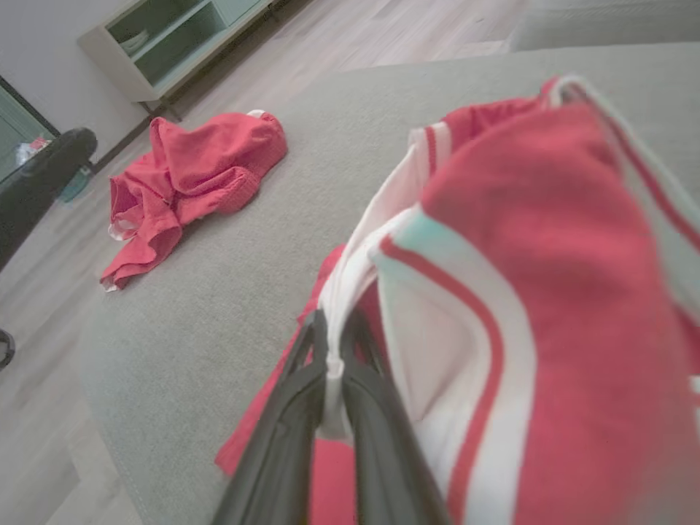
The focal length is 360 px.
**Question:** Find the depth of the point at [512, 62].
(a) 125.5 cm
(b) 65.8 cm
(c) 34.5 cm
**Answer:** (c)

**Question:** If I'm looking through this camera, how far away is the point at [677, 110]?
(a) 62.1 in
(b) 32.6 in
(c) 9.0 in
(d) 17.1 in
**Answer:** (c)

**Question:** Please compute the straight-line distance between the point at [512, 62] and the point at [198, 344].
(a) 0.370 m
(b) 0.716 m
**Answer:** (a)

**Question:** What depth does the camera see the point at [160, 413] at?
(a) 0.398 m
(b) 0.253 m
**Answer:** (b)

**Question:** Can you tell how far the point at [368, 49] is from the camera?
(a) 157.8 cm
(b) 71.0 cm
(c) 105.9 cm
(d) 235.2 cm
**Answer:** (a)

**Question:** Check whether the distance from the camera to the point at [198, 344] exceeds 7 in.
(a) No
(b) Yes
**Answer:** (b)

